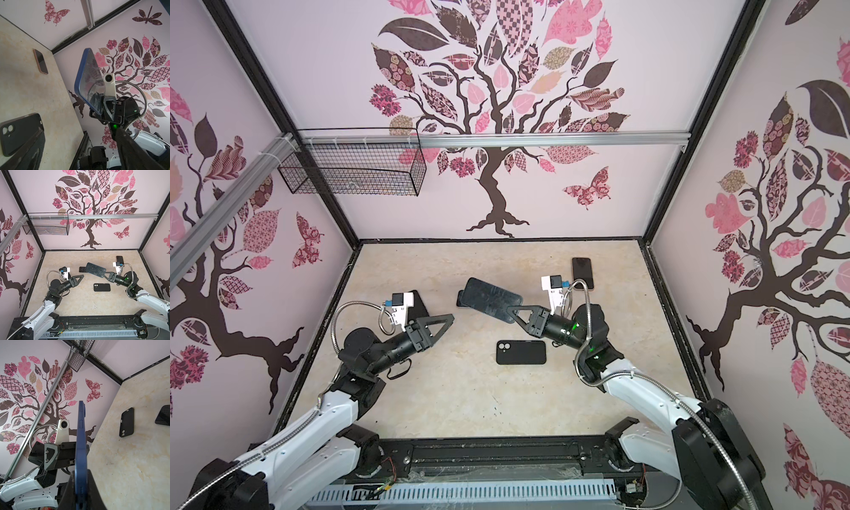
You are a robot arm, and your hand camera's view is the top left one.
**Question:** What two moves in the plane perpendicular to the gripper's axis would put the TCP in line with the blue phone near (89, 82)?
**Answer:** 0.016 m to the right, 0.023 m up

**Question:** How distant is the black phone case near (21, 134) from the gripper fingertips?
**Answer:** 0.279 m

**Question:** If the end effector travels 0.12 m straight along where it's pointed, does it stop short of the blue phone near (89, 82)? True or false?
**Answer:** False

